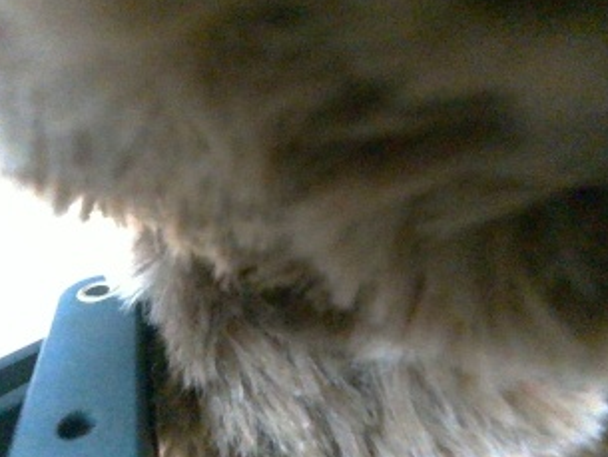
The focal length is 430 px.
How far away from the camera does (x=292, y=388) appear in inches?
2.60

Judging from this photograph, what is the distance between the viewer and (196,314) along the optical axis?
0.229 ft

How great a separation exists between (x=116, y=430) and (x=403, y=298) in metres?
0.044

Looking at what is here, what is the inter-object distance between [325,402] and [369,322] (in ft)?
0.047

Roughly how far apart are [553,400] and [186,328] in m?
0.057

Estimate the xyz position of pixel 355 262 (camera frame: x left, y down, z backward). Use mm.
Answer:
(-7, 5, -61)

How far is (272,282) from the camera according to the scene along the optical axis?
0.067m

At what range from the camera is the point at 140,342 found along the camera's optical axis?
0.073 meters

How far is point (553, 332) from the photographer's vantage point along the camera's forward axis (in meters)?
0.056

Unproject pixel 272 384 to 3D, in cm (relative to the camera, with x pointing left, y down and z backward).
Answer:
(0.5, 2.4, -6.6)

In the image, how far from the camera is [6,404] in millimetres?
74

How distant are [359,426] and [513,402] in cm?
2.3

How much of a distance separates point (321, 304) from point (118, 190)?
34 mm

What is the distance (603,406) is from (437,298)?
0.029 meters

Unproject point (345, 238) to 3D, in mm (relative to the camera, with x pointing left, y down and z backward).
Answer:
(-6, 1, -60)

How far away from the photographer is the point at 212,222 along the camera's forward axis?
0.063m

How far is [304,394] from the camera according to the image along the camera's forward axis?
0.216 ft

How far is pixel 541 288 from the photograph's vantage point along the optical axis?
0.184ft
